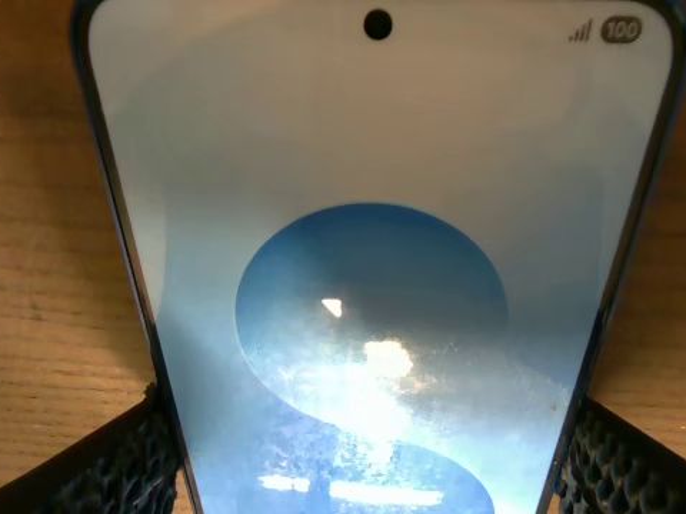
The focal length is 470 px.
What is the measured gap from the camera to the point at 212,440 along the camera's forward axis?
8.9 centimetres

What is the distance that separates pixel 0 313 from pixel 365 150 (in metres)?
0.076

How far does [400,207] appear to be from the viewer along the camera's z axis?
0.209ft

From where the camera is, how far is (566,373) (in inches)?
3.01

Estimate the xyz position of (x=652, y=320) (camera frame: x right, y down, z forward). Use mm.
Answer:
(57, 12, 81)

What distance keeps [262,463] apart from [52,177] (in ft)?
0.206

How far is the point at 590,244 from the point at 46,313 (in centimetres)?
9.4

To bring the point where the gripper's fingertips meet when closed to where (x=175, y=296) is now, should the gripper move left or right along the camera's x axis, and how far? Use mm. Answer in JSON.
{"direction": "left", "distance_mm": 31}

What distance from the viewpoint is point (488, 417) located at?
0.269ft

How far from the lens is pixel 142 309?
3.03 inches

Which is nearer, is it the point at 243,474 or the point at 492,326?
the point at 492,326

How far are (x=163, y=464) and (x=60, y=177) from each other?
0.058 metres

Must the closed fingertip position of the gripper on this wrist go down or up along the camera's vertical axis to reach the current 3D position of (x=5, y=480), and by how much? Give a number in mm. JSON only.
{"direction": "down", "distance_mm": 18}

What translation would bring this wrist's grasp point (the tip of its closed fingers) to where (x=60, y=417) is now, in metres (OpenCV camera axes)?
(-0.064, 0.000, 0.006)

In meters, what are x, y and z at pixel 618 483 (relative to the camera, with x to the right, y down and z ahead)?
(0.046, 0.038, 0.075)

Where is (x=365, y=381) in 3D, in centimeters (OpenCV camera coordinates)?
(0.4, 2.1, 7.9)

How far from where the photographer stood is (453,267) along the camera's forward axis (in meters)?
0.068

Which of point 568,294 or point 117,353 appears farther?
point 117,353

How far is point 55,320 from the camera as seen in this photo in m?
0.089

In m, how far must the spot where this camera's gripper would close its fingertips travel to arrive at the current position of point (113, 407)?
0.053

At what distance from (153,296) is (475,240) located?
1.97 inches

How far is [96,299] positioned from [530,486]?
91mm

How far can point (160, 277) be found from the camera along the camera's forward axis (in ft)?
0.239

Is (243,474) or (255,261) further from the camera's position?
(243,474)

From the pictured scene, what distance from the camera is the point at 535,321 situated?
7.1 cm
